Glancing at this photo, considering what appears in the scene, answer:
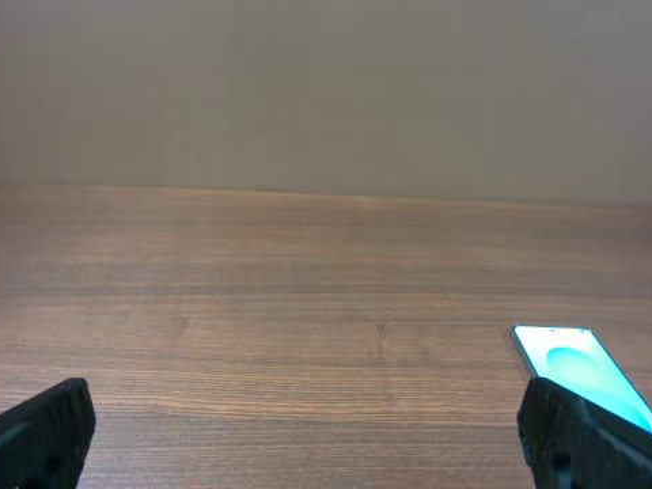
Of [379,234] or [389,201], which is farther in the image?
[389,201]

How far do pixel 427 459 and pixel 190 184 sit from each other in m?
0.483

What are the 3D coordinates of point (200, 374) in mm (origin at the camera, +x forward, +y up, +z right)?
(324, -97, -94)

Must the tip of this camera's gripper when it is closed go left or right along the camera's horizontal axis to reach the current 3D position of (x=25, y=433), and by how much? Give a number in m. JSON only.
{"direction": "left", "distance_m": 0.045}

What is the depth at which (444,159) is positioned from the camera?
2.025 ft

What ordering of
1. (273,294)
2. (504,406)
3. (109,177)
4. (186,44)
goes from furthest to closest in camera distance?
(109,177) → (186,44) → (273,294) → (504,406)

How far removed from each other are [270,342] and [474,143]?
413mm

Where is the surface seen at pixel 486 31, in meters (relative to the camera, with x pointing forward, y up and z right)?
(0.535, 0.256, 0.194)

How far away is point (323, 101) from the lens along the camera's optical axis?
0.570 m

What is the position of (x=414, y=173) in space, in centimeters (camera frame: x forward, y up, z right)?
(62.5, 10.0, 12.5)

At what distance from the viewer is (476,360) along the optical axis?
1.167ft

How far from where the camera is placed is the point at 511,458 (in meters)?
0.281

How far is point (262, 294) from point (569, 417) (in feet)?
1.147

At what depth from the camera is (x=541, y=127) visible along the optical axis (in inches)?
23.52

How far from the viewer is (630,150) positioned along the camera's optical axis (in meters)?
0.619

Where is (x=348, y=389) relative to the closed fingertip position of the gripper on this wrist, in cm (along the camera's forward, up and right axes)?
(22.6, -7.1, 2.0)

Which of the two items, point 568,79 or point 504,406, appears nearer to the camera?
point 504,406

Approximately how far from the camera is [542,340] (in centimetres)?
37.4

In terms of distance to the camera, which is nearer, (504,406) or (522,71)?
(504,406)

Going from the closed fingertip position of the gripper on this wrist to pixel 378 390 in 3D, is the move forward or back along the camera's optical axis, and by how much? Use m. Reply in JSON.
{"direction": "forward", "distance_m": 0.227}

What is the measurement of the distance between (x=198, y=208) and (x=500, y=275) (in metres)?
0.368

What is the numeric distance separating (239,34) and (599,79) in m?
0.456

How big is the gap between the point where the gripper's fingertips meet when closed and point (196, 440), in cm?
21.7

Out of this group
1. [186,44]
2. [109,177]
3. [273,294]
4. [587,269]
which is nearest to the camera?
[273,294]

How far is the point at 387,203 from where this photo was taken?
0.615 metres

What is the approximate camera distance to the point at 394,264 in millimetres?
476

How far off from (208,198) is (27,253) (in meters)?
0.220
